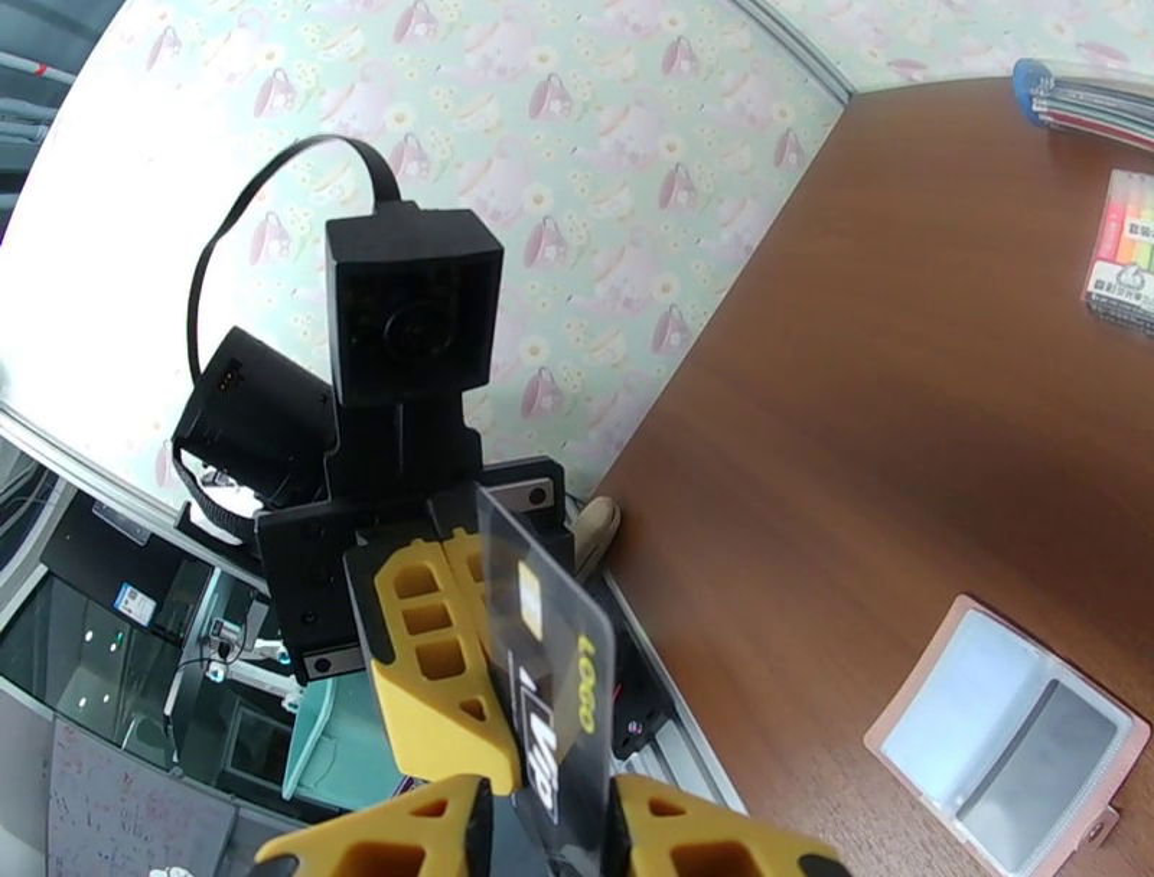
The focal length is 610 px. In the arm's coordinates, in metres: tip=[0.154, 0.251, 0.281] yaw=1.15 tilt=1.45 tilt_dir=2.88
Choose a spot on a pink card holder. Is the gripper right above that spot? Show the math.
Pink card holder: at (1016, 750)
Spot straight below the gripper: (579, 781)
Gap right in the picture ~ 0.027 m
Gap up in the picture ~ 0.040 m
Picture right, in the arm's axes = (cos(yaw), sin(yaw)) = (cos(1.15), sin(1.15)) = (0.408, 0.913)
Picture up, in the arm's axes = (-sin(yaw), cos(yaw)) = (-0.913, 0.408)
Move = gap right * picture right + gap up * picture up = 0.027 * (0.408, 0.913) + 0.040 * (-0.913, 0.408) = (-0.026, 0.041) m
Target = tip + move = (0.154, 0.251) + (-0.026, 0.041) = (0.128, 0.292) m
Distance to move = sqrt((-0.026)**2 + 0.041**2) = 0.049 m
Lined up (within 0.02 m)? 0.049 >= 0.02, so no
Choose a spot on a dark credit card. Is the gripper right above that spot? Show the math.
Dark credit card: at (554, 659)
Spot straight below the gripper: (579, 781)
Gap right in the picture ~ 0.010 m, ignoring height (the point only appears left of the landing spot because of the viewpoint)
Gap up in the picture ~ 0.014 m
Picture right, in the arm's axes = (cos(yaw), sin(yaw)) = (cos(1.15), sin(1.15)) = (0.408, 0.913)
Picture up, in the arm's axes = (-sin(yaw), cos(yaw)) = (-0.913, 0.408)
Move = gap right * picture right + gap up * picture up = 0.010 * (0.408, 0.913) + 0.014 * (-0.913, 0.408) = (-0.009, 0.015) m
Target = tip + move = (0.154, 0.251) + (-0.009, 0.015) = (0.145, 0.266) m
Distance to move = sqrt((-0.009)**2 + 0.015**2) = 0.017 m
Lined up (within 0.02 m)? 0.017 < 0.02, so yes
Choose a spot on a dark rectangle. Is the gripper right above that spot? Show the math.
Dark rectangle: at (1019, 786)
Spot straight below the gripper: (579, 781)
Gap right in the picture ~ 0.023 m
Gap up in the picture ~ 0.020 m
Picture right, in the arm's axes = (cos(yaw), sin(yaw)) = (cos(1.15), sin(1.15)) = (0.408, 0.913)
Picture up, in the arm's axes = (-sin(yaw), cos(yaw)) = (-0.913, 0.408)
Move = gap right * picture right + gap up * picture up = 0.023 * (0.408, 0.913) + 0.020 * (-0.913, 0.408) = (-0.009, 0.029) m
Target = tip + move = (0.154, 0.251) + (-0.009, 0.029) = (0.145, 0.280) m
Distance to move = sqrt((-0.009)**2 + 0.029**2) = 0.030 m
Lined up (within 0.02 m)? 0.030 >= 0.02, so no
